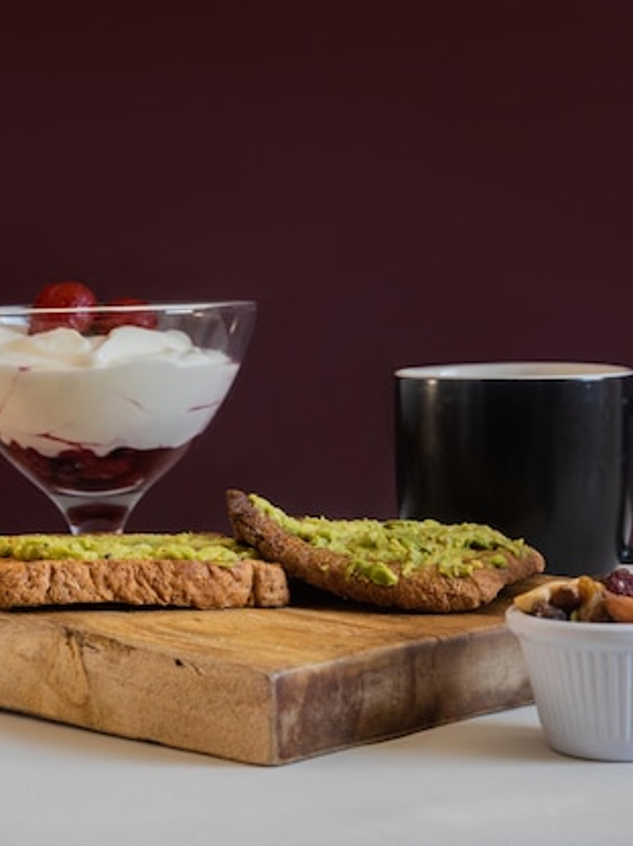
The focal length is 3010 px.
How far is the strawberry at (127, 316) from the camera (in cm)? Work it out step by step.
Edges: (94, 322), (157, 317)
Actual size ≈ 2.2 cm
Size in pixels = √((157 - 94)² + (322 - 317)²) = 63 px
Depth = focal length · actual size / size in pixels = 3010 · 2.2 / 63 = 105.1 cm
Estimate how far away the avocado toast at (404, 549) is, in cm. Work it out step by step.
Edges: (232, 531), (541, 573)
Actual size ≈ 9.7 cm
Size in pixels = √((541 - 232)² + (573 - 531)²) = 312 px
Depth = focal length · actual size / size in pixels = 3010 · 9.7 / 312 = 93.6 cm
